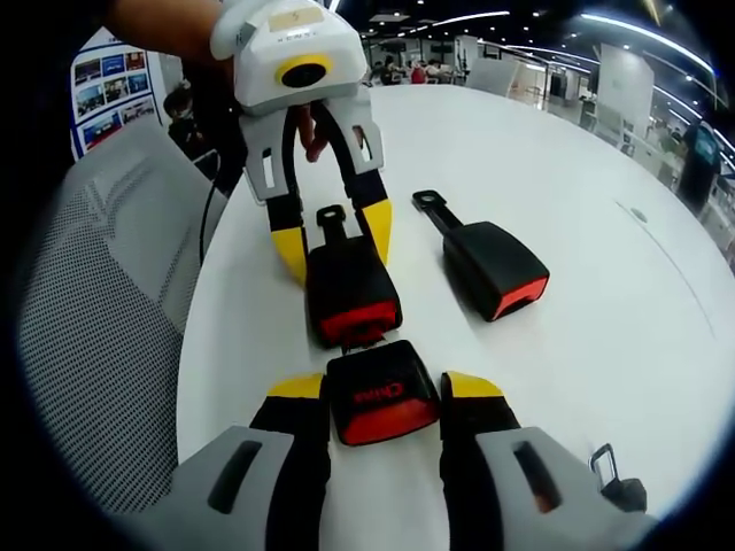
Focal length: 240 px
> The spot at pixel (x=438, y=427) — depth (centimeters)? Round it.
10 cm
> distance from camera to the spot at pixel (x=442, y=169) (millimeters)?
294 mm
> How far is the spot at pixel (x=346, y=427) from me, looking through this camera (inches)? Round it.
4 in
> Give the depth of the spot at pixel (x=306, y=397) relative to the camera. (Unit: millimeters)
82 mm
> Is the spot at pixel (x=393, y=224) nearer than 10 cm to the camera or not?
no
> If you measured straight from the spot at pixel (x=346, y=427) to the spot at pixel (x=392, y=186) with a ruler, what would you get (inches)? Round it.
10 in
